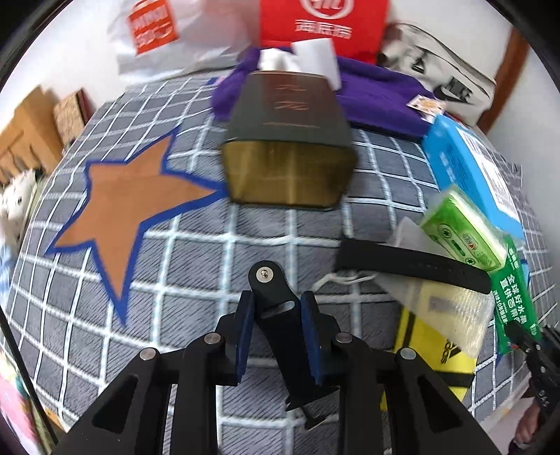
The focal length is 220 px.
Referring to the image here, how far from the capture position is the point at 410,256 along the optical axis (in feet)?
0.41

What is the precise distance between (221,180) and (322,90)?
0.11m

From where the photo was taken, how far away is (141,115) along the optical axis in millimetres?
214

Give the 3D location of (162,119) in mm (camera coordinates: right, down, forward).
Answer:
(-141, -153, 207)

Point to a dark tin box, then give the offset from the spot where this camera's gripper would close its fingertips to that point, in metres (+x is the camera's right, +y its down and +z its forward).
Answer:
(289, 140), offset (0.007, -0.088, -0.028)

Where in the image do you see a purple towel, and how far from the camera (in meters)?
(378,105), 0.183 meters

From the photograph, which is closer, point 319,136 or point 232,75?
point 319,136

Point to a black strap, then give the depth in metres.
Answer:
(277, 315), 0.114 metres

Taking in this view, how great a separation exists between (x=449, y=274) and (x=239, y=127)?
163mm

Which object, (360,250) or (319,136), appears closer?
(319,136)

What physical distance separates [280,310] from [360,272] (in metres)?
0.06

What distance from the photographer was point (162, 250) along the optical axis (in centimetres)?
13.5

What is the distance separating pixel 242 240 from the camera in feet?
0.47

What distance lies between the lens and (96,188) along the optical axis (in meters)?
0.16

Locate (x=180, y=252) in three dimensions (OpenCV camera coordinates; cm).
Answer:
(-6.5, 0.6, 13.6)

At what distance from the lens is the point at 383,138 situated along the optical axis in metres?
0.21

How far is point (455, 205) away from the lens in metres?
0.11

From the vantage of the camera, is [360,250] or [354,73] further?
[354,73]

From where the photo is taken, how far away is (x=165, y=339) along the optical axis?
111mm

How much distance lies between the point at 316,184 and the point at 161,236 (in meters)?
0.11
